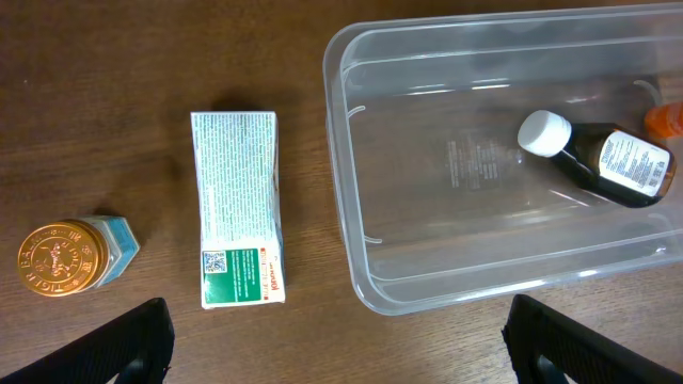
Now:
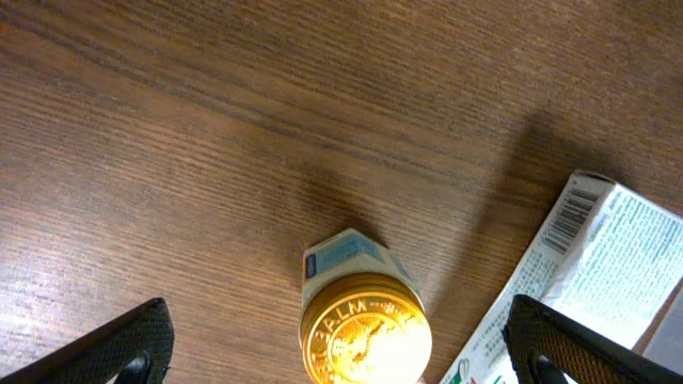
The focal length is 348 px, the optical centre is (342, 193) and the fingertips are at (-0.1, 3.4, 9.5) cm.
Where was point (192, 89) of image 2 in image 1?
out of view
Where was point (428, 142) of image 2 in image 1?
[111, 145]
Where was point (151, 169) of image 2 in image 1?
out of view
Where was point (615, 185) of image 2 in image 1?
[191, 113]
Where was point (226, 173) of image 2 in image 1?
out of view
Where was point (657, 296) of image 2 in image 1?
[259, 158]
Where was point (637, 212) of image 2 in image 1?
[213, 120]
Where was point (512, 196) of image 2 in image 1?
[183, 150]
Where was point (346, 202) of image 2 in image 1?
[79, 202]
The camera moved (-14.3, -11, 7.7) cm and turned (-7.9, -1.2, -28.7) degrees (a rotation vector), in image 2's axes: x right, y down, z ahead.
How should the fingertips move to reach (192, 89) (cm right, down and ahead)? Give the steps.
Same point in image 1: out of view, so can't triangulate
Depth ≈ 13.0 cm
Right of the camera = (x - centre x) * depth / focal length = (192 - 342) * 13.0 / 348 = -5.6 cm
Down from the camera = (y - centre y) * depth / focal length = (89 - 193) * 13.0 / 348 = -3.9 cm
From the fingertips = (right, down, depth) - fingertips = (-5.6, -3.9, 13.0) - (-0.1, 3.4, 9.5) = (-5.5, -7.3, 3.5) cm
Between the fingers? no
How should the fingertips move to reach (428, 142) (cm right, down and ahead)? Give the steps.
Same point in image 1: (111, 145)
Lens distortion: small
Without the rotation = (111, 145) rotated by (7.9, 1.2, 28.7) degrees = (175, -11)
Shift in x = 175 - 428 = -253 px
Pixels from centre = 175 - 342 = -167 px
Depth = (focal length * move right - pixels from centre * move ahead) / shift = (348 * (-14.3) - (-167) * 7.7) / (-253) = (-4976.4 - (-1285.9)) / (-253) = -3690.5 / (-253) = 14.6 cm
Right of the camera = (x - centre x) * depth / focal length = (428 - 342) * 14.6 / 348 = 3.6 cm
Down from the camera = (y - centre y) * depth / focal length = (142 - 193) * 14.6 / 348 = -2.1 cm
From the fingertips = (right, down, depth) - fingertips = (3.6, -2.1, 14.6) - (-0.1, 3.4, 9.5) = (3.7, -5.5, 5.1) cm
Between the fingers? no
